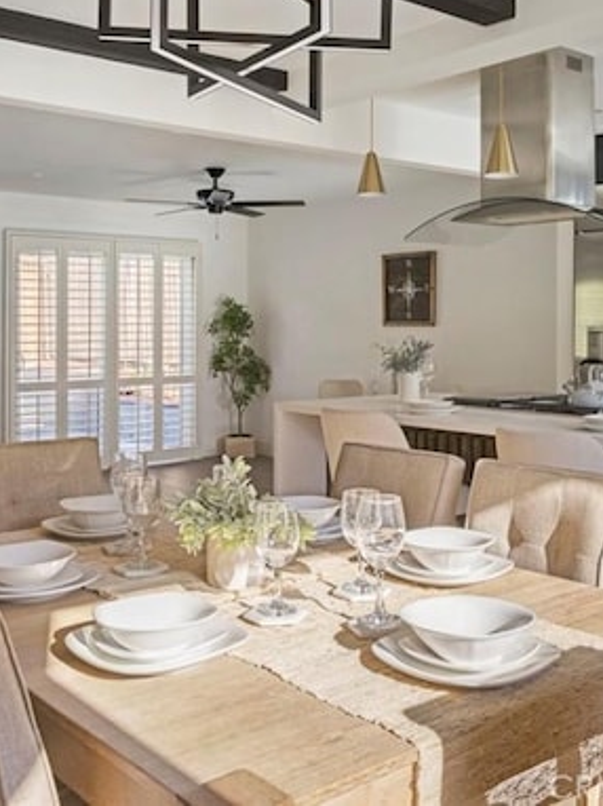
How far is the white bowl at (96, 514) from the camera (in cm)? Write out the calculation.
Endpoints: (63, 513), (122, 507)
Real size ≈ 14.6 cm
Size in the image = sqrt((122 - 63)^2 + (513 - 507)^2) = 59 px
Focal length ≈ 910 px
Depth = focal length * real size / size in the image = 910 * 14.6 / 59 = 225.2 cm
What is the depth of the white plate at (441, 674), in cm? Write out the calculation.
Endpoints: (370, 649), (555, 662)
Real size ≈ 27.2 cm
Size in the image = sqrt((555 - 370)^2 + (662 - 649)^2) = 185 px
Depth = focal length * real size / size in the image = 910 * 27.2 / 185 = 133.8 cm
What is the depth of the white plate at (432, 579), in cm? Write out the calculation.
Endpoints: (387, 568), (513, 568)
Real size ≈ 26.1 cm
Size in the image = 513 - 387 = 126 px
Depth = focal length * real size / size in the image = 910 * 26.1 / 126 = 188.5 cm
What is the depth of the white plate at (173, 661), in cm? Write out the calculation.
Endpoints: (62, 641), (243, 642)
Real size ≈ 28.0 cm
Size in the image = sqrt((243 - 62)^2 + (642 - 641)^2) = 181 px
Depth = focal length * real size / size in the image = 910 * 28.0 / 181 = 140.8 cm
